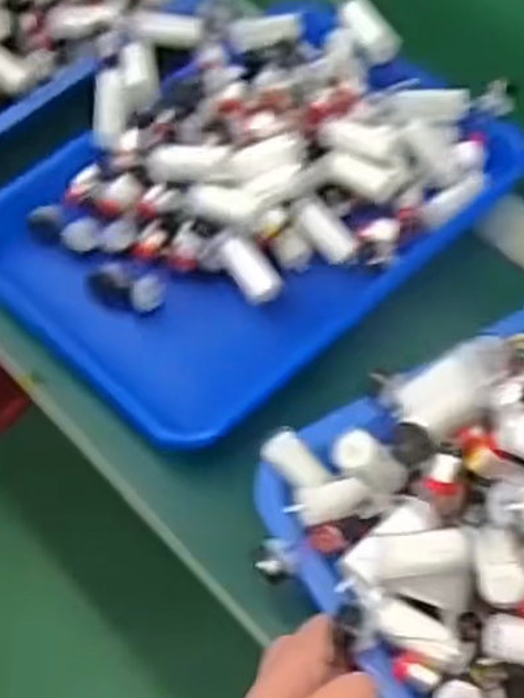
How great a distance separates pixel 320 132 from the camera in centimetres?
65.8

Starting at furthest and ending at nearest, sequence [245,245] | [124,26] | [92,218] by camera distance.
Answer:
[124,26] > [92,218] > [245,245]

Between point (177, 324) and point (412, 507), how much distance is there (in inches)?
9.76

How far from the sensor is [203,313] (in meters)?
0.65

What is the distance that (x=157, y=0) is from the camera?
2.610 feet

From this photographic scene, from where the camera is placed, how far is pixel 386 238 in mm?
637

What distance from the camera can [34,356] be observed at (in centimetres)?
62.0

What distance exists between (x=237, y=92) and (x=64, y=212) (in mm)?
145

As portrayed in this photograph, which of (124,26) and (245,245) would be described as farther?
(124,26)

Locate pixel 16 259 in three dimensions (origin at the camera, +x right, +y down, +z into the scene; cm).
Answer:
(-16.1, -5.7, 65.1)

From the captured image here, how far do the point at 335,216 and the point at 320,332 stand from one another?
0.278 ft

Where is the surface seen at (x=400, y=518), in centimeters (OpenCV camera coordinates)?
(6.8, 8.3, 45.3)

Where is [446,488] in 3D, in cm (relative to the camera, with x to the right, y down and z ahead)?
(9.0, 6.8, 45.0)

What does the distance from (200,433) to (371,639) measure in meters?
0.18

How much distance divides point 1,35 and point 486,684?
1.853 feet

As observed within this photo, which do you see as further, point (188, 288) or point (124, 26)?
point (124, 26)

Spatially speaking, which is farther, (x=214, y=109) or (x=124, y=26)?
(x=124, y=26)

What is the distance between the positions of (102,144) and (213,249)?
0.13m

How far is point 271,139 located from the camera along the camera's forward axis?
0.62 meters

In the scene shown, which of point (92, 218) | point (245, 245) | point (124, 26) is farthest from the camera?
point (124, 26)

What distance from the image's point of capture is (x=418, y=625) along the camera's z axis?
44.8 centimetres

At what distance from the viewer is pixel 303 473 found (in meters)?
0.49

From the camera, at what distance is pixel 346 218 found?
64.7cm
